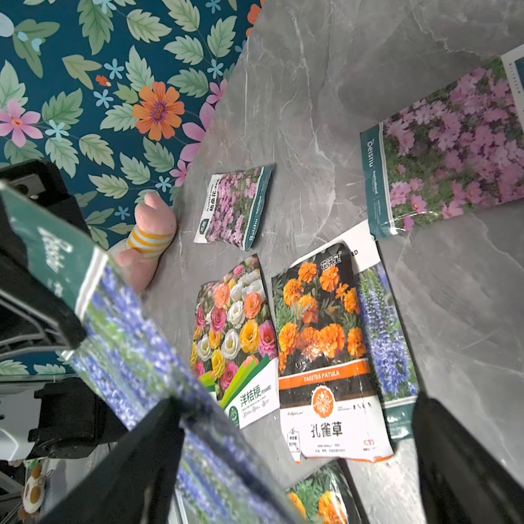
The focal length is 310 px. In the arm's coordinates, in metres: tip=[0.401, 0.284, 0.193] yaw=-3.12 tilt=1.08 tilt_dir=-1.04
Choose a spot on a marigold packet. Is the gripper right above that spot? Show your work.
Marigold packet: pixel (331, 407)
Going straight down, the gripper lands at: (287, 417)
Offset right in the picture: about -0.106 m (measured in the arm's xy plane; from this camera angle, the point appears right of the landing spot)
Offset up in the picture: about -0.007 m (measured in the arm's xy plane; from this camera angle, the point appears above the landing spot)
Picture right, in the arm's axes = (cos(yaw), sin(yaw)) = (cos(-3.12), sin(-3.12)) = (-1.000, -0.022)
Picture up, in the arm's axes = (-sin(yaw), cos(yaw)) = (0.022, -1.000)
Move = offset right * picture right + offset up * picture up = -0.106 * (-1.000, -0.022) + (-0.007) * (0.022, -1.000) = (0.106, 0.009) m
Goal = tip + move = (0.401, 0.284) + (0.106, 0.009) = (0.507, 0.293) m
Distance to move = sqrt(0.106^2 + 0.009^2) = 0.106 m
Lined up (within 0.02 m)? 0.106 >= 0.02, so no
